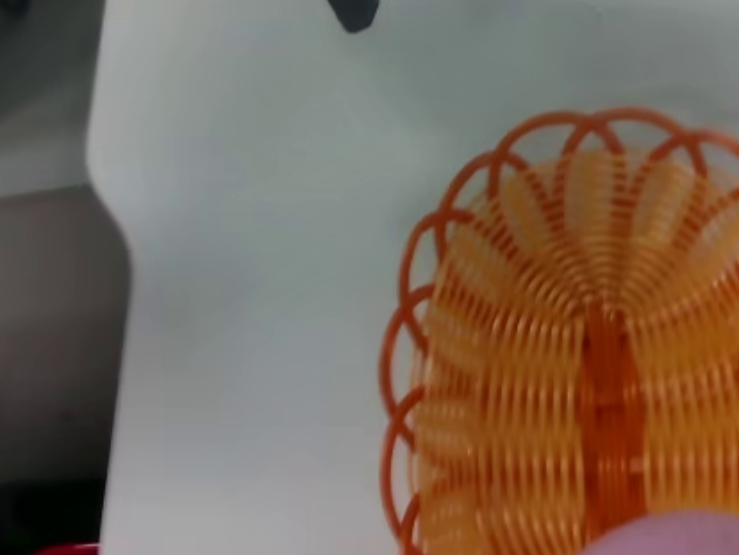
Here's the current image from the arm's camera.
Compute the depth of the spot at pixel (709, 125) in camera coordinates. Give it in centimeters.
36.5 cm.
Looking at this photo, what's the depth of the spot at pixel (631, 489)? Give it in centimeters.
30.4 cm.
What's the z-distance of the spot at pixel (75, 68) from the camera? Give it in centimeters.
69.3 cm.
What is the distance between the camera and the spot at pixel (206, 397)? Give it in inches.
14.0 in.
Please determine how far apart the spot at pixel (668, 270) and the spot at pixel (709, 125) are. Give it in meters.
0.070 m.
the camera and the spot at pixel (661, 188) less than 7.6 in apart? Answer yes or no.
No.
